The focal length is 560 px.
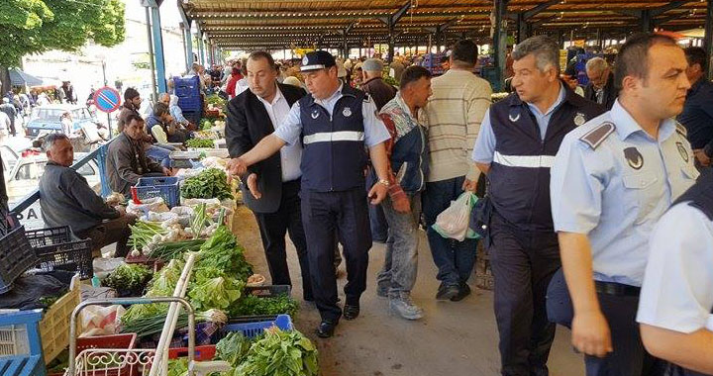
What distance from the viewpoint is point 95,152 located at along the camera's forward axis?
6.16 m

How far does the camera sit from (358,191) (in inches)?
146

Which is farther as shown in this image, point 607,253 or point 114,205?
point 114,205

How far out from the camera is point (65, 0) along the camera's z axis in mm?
28719

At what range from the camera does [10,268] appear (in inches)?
104

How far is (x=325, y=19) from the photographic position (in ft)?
54.2

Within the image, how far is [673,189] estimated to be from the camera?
198 centimetres

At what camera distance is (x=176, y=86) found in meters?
12.4

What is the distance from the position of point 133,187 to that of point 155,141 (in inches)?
135

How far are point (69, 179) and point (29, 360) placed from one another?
2473 millimetres

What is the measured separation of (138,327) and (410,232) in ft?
6.23

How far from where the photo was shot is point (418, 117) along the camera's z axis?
416 centimetres

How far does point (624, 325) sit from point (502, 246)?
3.00ft

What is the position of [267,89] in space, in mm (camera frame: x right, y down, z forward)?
(-613, -681, 3902)

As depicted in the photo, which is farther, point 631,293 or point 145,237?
point 145,237

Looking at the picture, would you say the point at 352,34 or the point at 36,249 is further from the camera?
the point at 352,34

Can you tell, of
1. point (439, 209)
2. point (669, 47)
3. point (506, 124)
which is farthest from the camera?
point (439, 209)

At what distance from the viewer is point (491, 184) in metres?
2.99

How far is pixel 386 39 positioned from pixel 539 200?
1249 inches

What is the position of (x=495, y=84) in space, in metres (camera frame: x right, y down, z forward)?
(2.64, -1.97, 10.72)

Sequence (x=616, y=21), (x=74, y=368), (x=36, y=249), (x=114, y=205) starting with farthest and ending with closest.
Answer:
(x=616, y=21) → (x=114, y=205) → (x=36, y=249) → (x=74, y=368)

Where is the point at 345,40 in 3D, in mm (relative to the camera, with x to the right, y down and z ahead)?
(-481, -6252, 23828)

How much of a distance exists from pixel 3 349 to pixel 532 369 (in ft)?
8.79
